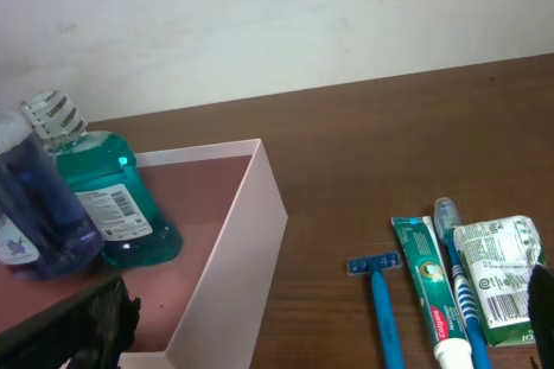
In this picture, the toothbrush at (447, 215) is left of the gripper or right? right
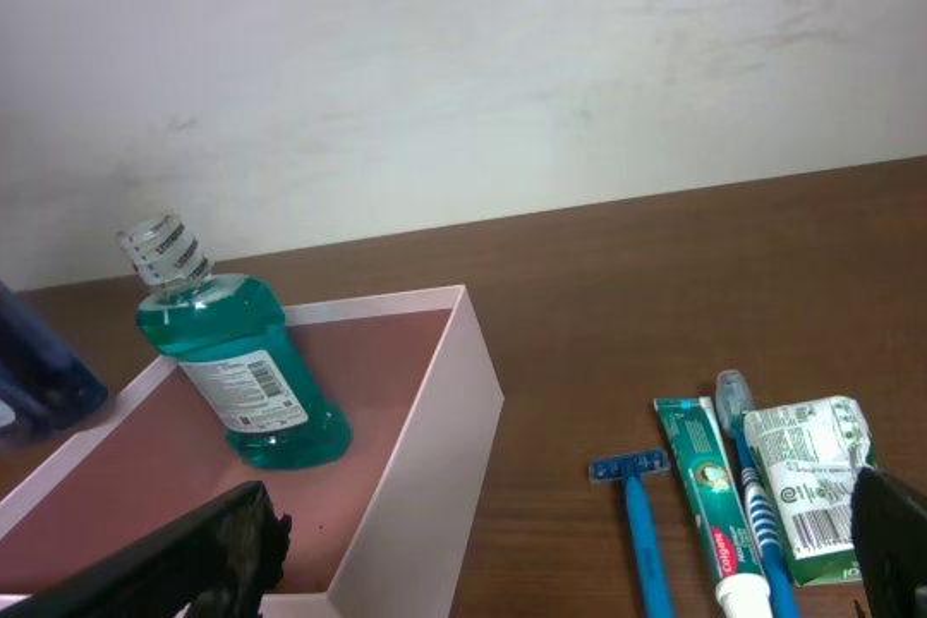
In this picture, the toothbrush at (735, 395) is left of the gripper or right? right
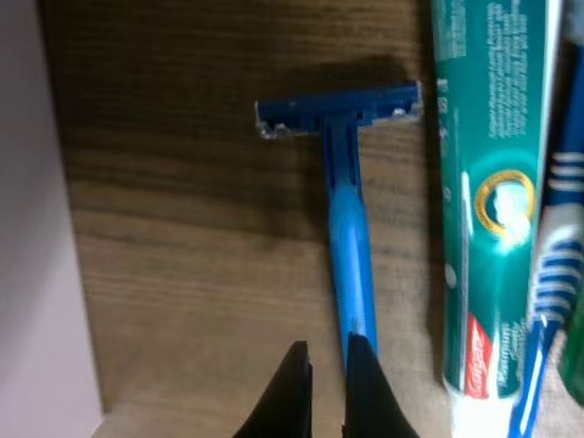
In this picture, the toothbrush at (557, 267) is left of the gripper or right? right
